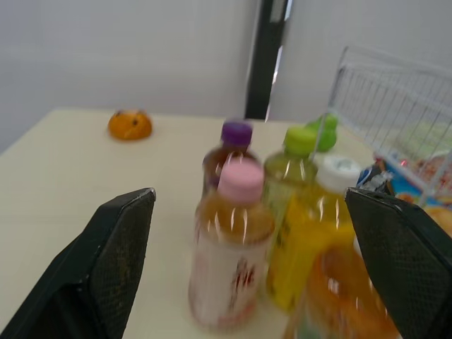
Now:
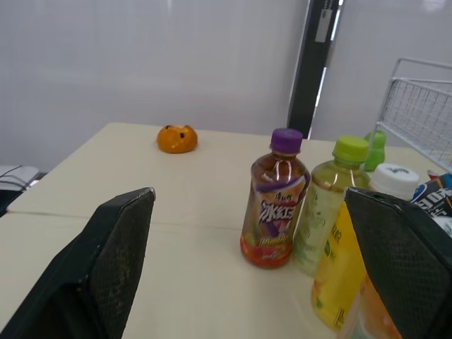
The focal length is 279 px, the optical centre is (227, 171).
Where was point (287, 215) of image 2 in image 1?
hidden
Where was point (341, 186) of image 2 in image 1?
[292, 177]
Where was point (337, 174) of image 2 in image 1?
[288, 164]
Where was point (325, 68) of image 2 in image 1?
[281, 46]
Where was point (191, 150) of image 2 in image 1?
[146, 137]
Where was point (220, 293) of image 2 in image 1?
[178, 288]
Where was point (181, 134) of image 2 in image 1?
[134, 121]
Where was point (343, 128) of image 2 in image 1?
[300, 108]
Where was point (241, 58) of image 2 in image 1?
[195, 37]
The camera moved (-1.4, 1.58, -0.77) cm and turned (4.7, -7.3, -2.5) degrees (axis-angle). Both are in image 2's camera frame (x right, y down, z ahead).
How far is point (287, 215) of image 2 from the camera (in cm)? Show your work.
In image 1: hidden, so can't triangulate
Depth by eye ≈ 28.5 cm
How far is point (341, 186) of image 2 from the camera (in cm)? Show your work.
In image 1: (292, 177)
Lens distortion: small
Without the rotation = (292, 177) rotated by (-4.7, 7.3, 2.5) degrees = (330, 204)
Parallax in y = 204 − 186 = 18 px
Pixels from centre = 204 − 171 = 33 px
Depth = (focal length × move down − pixels from centre × move ahead) / parallax = (279 × 1.58 − 33 × (-0.77)) / 18 = (440.82 − (-25.41)) / 18 = 466.23 / 18 = 25.9 cm
